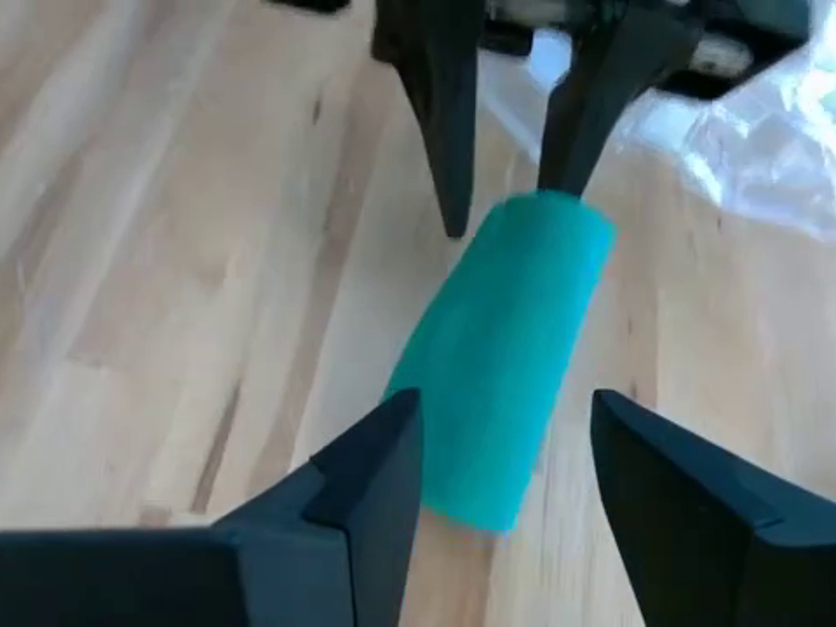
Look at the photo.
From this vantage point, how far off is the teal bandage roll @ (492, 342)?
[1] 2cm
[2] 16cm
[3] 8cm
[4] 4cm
2

